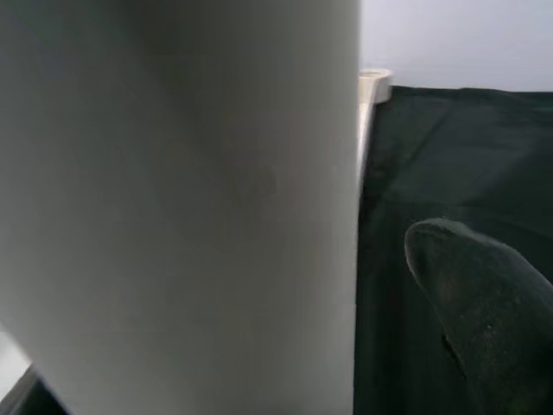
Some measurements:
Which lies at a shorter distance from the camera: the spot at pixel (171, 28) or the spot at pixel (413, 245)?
the spot at pixel (171, 28)
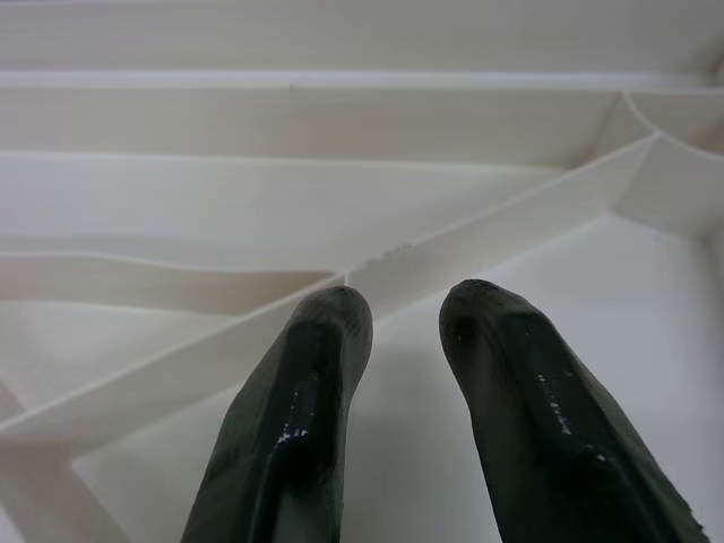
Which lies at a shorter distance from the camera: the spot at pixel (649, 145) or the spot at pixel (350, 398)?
the spot at pixel (350, 398)
